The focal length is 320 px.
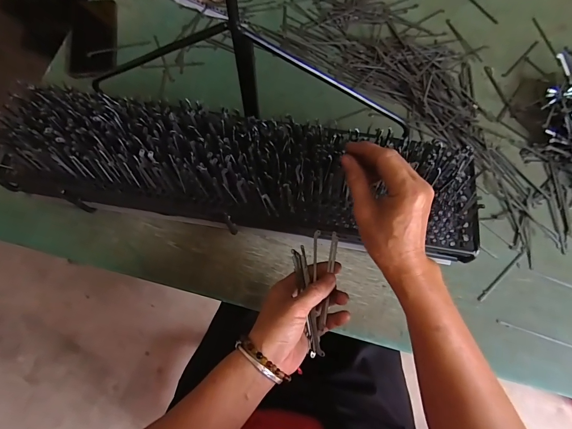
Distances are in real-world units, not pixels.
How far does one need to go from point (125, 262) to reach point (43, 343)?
0.810 metres

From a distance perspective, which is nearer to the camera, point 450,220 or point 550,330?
point 450,220

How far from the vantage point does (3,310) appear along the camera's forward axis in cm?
101.3

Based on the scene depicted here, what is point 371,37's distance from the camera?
1.955ft

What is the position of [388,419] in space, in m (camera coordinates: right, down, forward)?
(0.136, 0.275, 0.438)

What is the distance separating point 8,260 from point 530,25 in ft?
4.934

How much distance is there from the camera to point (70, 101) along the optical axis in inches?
15.57

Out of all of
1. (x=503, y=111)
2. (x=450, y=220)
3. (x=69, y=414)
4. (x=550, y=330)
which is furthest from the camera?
(x=69, y=414)

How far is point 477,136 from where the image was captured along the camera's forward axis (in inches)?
21.17

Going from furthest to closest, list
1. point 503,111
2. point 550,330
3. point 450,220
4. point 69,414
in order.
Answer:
point 69,414 > point 503,111 > point 550,330 > point 450,220

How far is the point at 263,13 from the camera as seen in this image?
61.1cm

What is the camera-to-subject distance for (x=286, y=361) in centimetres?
31.8

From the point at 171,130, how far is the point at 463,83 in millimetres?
500

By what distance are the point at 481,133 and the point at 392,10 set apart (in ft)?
0.955

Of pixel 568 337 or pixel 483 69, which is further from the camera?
pixel 483 69

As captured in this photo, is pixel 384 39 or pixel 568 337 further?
pixel 384 39

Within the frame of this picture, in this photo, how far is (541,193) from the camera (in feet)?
1.682

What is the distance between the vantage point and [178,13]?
0.612 m

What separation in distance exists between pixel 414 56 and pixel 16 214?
0.703m

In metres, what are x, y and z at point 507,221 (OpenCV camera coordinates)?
(0.333, 0.011, 0.495)

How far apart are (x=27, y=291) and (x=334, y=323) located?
1.111 metres

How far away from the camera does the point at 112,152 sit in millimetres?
375

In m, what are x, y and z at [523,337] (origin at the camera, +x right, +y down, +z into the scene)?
(0.323, 0.168, 0.448)
